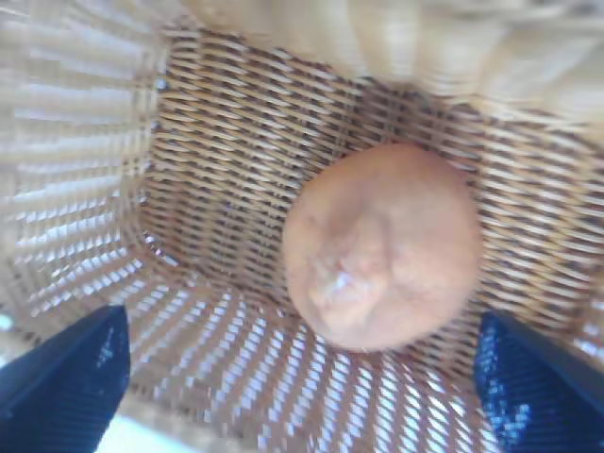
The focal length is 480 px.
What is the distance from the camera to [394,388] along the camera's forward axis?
0.744 feet

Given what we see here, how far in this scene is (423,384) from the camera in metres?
0.23

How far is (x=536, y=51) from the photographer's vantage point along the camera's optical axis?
0.460ft

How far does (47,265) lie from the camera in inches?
8.89

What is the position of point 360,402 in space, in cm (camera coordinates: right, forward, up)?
(2.2, 21.7, -8.1)

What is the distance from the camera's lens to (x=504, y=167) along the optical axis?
0.21m

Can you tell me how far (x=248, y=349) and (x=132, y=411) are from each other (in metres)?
0.06

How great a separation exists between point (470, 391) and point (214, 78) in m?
0.19

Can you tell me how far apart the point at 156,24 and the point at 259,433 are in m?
0.18

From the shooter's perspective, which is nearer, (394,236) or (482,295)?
(394,236)

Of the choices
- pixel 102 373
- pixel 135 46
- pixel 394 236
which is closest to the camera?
pixel 102 373

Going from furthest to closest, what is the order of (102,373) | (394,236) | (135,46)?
(135,46), (394,236), (102,373)

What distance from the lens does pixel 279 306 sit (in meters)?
0.25

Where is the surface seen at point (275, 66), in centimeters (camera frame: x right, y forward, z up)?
(-1.7, 22.1, 7.2)

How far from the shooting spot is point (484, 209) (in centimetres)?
21.3

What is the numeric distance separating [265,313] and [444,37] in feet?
0.52

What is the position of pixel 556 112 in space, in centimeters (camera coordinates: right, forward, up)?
(9.3, 18.5, 4.2)

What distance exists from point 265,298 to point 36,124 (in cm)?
13.2

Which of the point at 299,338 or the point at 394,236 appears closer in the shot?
the point at 394,236

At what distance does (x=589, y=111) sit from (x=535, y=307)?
8.9cm

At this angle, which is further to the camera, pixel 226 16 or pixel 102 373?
pixel 226 16

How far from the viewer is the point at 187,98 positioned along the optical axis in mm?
235

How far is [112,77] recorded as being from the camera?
0.712 feet
